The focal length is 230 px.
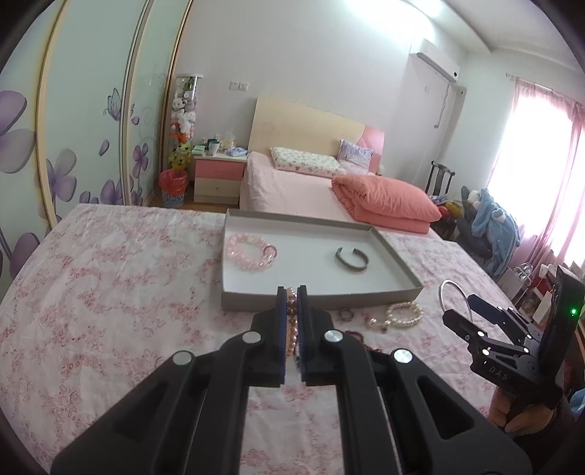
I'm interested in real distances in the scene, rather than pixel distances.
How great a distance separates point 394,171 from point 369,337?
2.867 metres

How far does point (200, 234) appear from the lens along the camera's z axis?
1.238 feet

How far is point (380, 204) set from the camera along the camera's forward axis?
1262 millimetres

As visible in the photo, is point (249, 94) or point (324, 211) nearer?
point (324, 211)

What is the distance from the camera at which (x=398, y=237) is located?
571 mm

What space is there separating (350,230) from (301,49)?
214.8 centimetres

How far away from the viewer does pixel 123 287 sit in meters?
0.235

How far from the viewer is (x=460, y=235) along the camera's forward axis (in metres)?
1.776

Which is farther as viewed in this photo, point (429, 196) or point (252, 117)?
point (429, 196)

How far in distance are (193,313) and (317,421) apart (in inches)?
7.30

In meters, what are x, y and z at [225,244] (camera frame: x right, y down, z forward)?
(-0.107, 0.010, 0.357)

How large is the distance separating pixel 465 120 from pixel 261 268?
3445 millimetres

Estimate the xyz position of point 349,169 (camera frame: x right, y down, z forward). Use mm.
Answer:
(575, -682, 2099)

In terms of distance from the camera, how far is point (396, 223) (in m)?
1.358

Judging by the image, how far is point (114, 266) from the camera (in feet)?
0.832

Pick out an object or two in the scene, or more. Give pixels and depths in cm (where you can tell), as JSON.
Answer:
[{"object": "nightstand", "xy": [218, 175], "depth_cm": 185.1}, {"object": "pink pearl bracelet", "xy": [291, 322]}, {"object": "floral bedsheet", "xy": [110, 292], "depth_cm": 21.8}, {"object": "orange quilt", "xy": [384, 199], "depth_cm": 127.2}]

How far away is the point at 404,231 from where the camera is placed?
4.577 feet

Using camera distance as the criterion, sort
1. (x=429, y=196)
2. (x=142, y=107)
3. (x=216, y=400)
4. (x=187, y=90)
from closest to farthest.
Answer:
(x=216, y=400)
(x=142, y=107)
(x=187, y=90)
(x=429, y=196)
